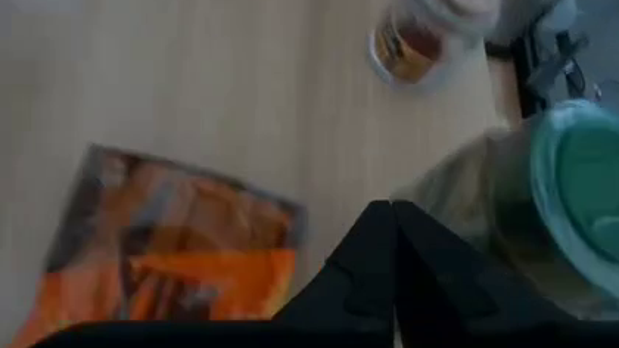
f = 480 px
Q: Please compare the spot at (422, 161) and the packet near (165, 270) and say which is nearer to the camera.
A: the packet near (165, 270)
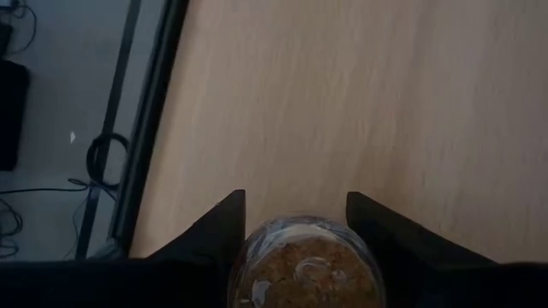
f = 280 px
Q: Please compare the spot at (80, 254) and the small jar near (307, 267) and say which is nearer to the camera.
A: the small jar near (307, 267)
